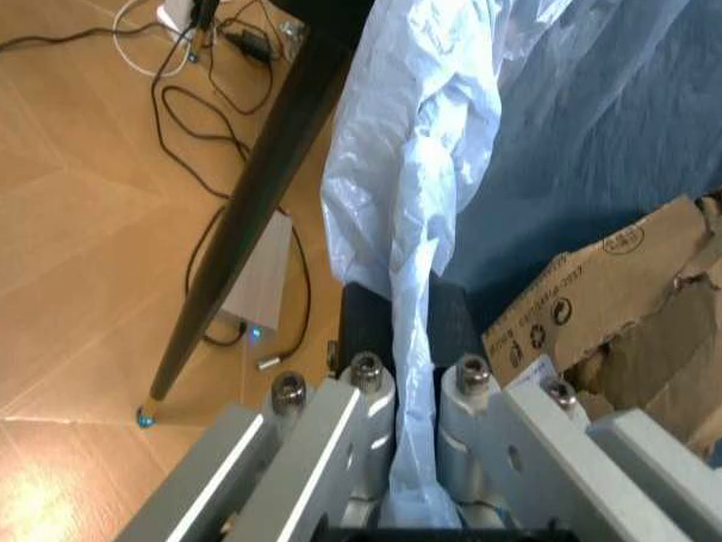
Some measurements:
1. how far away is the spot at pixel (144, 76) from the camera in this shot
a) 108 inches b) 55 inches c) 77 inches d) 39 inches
d
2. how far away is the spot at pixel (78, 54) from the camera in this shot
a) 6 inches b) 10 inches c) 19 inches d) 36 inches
d
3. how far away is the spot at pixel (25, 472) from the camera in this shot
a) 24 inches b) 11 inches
a
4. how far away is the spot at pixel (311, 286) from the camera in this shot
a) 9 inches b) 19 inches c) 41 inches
c
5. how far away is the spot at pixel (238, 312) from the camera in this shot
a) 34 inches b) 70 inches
a
